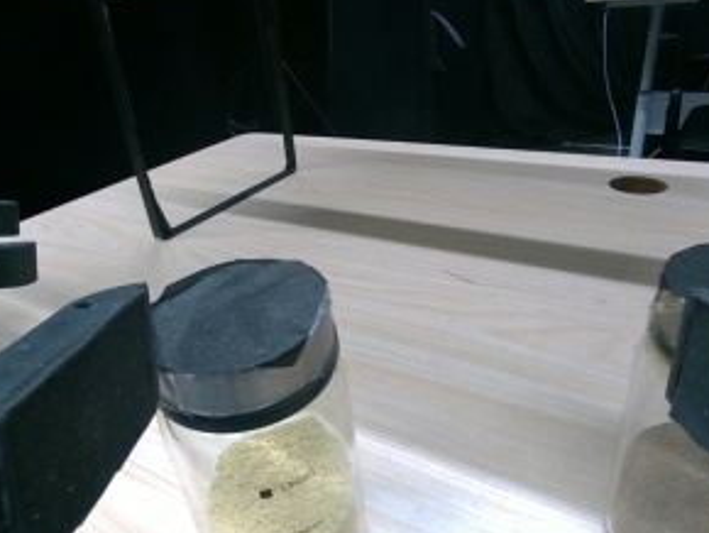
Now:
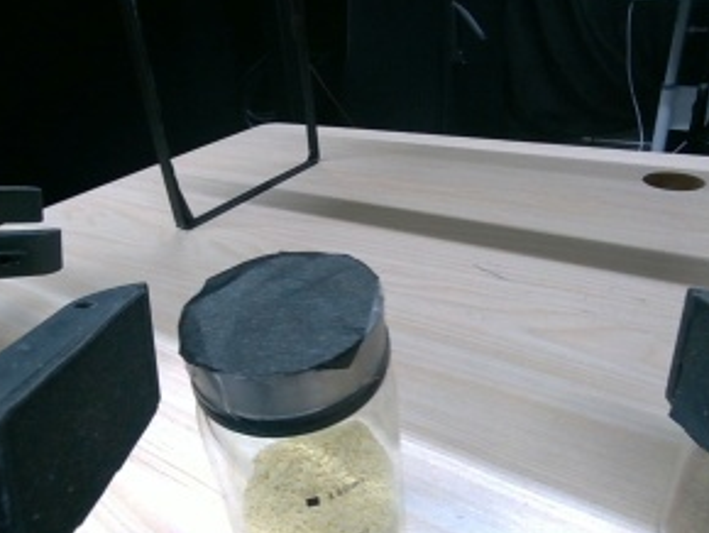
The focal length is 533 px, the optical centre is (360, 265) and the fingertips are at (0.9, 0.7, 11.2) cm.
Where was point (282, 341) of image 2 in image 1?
[231, 342]
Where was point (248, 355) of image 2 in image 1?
[198, 356]
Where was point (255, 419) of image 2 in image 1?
[207, 416]
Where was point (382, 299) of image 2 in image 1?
[329, 302]
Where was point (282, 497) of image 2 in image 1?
[245, 494]
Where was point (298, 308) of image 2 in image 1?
[248, 312]
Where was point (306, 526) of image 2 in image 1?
[267, 521]
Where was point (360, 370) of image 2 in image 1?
[307, 368]
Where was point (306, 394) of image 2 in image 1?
[255, 391]
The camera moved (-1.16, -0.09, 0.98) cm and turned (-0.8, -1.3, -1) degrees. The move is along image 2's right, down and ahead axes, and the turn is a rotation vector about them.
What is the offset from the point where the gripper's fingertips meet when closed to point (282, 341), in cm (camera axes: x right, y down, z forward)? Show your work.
Same point in image 1: (231, 342)
Lens distortion: small
Corrected for the turn = (231, 342) rotated by (0.8, 1.3, 1) degrees = (243, 332)
Parallax in x = 243 − 282 = -39 px
Pixels from centre = 243 − 360 = -117 px
Depth = (focal length × move right − pixels from centre × move ahead) ÷ parallax = (533 × (-1.16) − (-117) × 0.98) ÷ (-39) = (-618.28 − (-114.66)) ÷ (-39) = -503.62 ÷ (-39) = 12.9 cm
Right of the camera = (x − centre x) × depth ÷ focal length = (282 − 360) × 12.9 ÷ 533 = -1.9 cm
Down from the camera = (y − centre y) × depth ÷ focal length = (341 − 265) × 12.9 ÷ 533 = 1.8 cm
From the fingertips = (right, down, depth) − fingertips = (-1.9, 1.8, 12.9) − (0.9, 0.7, 11.2) = (-2.8, 1.1, 1.7) cm
Between the fingers? maybe
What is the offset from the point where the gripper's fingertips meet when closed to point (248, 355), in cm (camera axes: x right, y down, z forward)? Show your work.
Same point in image 1: (198, 356)
Lens distortion: small
Corrected for the turn = (198, 356) rotated by (0.8, 1.3, 1) degrees = (210, 345)
Parallax in x = 210 − 248 = -38 px
Pixels from centre = 210 − 360 = -150 px
Depth = (focal length × move right − pixels from centre × move ahead) ÷ parallax = (533 × (-1.16) − (-150) × 0.98) ÷ (-38) = (-618.28 − (-147)) ÷ (-38) = -471.28 ÷ (-38) = 12.4 cm
Right of the camera = (x − centre x) × depth ÷ focal length = (248 − 360) × 12.4 ÷ 533 = -2.6 cm
Down from the camera = (y − centre y) × depth ÷ focal length = (355 − 265) × 12.4 ÷ 533 = 2.1 cm
From the fingertips = (right, down, depth) − fingertips = (-2.6, 2.1, 12.4) − (0.9, 0.7, 11.2) = (-3.5, 1.4, 1.2) cm
Between the fingers? maybe
